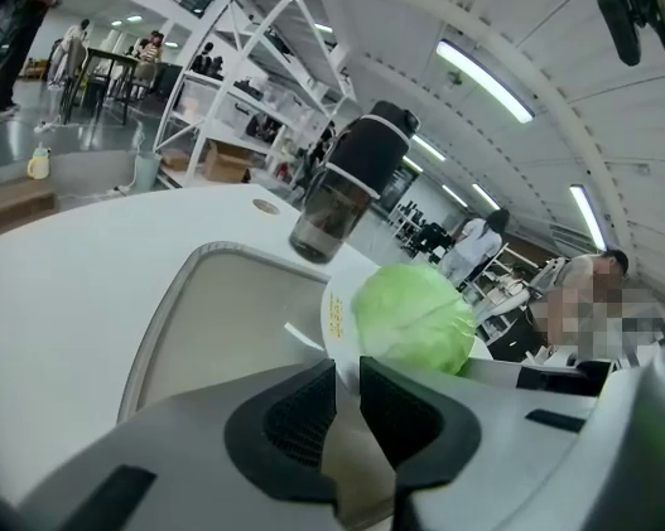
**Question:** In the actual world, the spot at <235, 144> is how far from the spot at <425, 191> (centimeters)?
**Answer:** 496.9 cm.

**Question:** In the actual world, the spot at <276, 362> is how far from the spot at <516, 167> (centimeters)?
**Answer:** 441.3 cm.

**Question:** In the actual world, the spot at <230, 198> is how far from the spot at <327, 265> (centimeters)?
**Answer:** 21.3 cm.

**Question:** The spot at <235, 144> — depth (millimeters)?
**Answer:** 1439 mm.

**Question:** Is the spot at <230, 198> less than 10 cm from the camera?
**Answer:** No.

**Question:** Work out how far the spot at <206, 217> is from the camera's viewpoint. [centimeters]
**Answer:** 23.8 cm.

